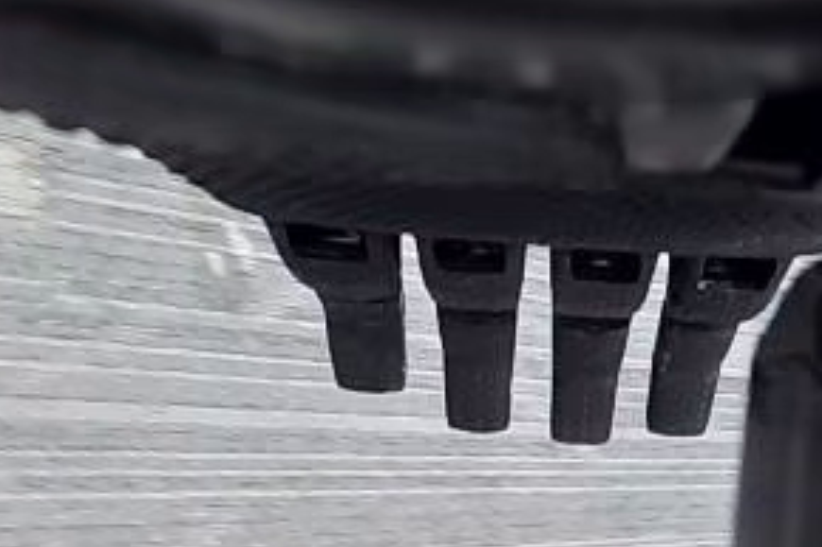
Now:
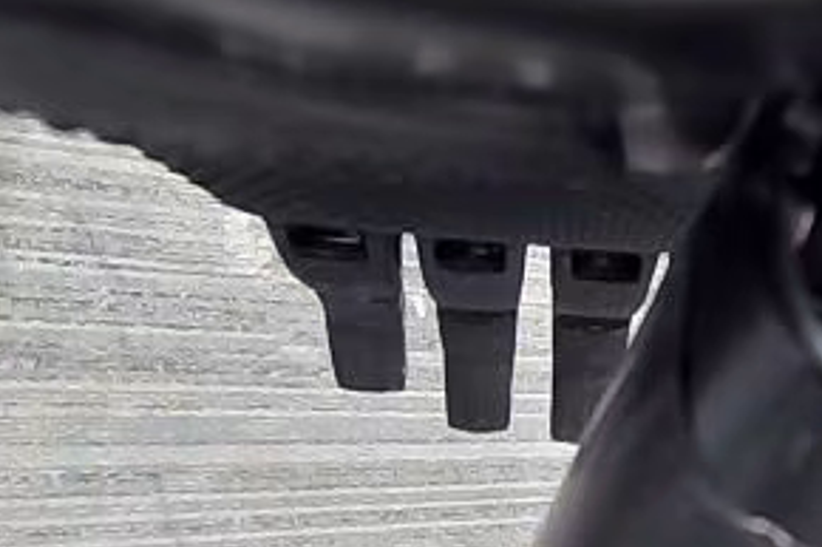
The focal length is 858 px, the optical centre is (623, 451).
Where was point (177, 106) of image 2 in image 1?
on the gripper
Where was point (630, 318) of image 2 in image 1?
on the gripper
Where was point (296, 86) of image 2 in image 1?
on the gripper
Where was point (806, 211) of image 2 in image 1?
on the gripper
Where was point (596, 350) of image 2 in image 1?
on the gripper
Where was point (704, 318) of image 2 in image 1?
on the gripper
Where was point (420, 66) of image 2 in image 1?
on the gripper
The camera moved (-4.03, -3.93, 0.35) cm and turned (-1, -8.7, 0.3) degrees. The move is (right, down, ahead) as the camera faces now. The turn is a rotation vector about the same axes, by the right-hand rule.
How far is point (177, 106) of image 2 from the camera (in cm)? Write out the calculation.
In image 1: it moves with the camera, so can't triangulate
Depth ≈ 5.7 cm
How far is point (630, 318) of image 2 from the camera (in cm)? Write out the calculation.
In image 1: it moves with the camera, so can't triangulate
Depth ≈ 13.6 cm
